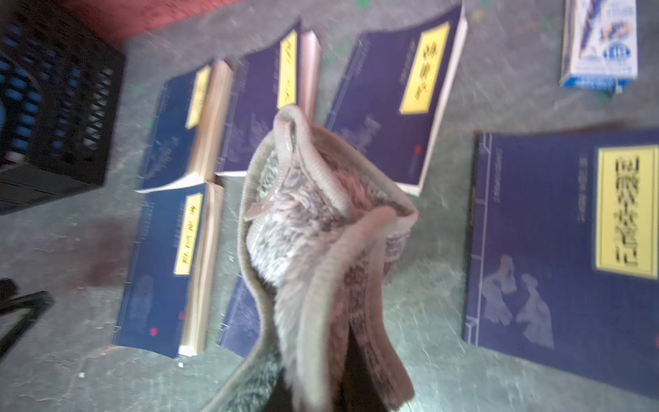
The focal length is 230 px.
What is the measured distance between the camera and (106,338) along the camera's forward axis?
31.2cm

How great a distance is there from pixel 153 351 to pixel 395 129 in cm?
36.8

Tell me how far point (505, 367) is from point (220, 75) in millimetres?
462

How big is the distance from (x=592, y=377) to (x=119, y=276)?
1.706ft

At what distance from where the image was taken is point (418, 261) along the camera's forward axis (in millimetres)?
234

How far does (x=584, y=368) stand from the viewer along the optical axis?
171 millimetres

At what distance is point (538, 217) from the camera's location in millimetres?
204

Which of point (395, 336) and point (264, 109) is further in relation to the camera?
point (264, 109)

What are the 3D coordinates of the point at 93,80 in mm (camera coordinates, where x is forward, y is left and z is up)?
(391, 393, 194)

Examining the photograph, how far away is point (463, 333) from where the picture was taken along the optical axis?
207 millimetres

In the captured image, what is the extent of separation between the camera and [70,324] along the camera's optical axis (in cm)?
33.3

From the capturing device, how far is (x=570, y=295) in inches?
7.24

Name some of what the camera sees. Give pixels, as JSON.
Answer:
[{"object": "cloth", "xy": [313, 228]}]

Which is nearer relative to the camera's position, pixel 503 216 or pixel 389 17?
pixel 503 216

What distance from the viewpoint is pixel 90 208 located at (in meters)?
0.39

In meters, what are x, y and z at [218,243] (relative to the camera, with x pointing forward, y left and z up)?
(0.305, 0.141, -0.050)

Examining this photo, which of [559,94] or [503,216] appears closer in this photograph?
[503,216]

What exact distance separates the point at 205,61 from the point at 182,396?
0.46 meters
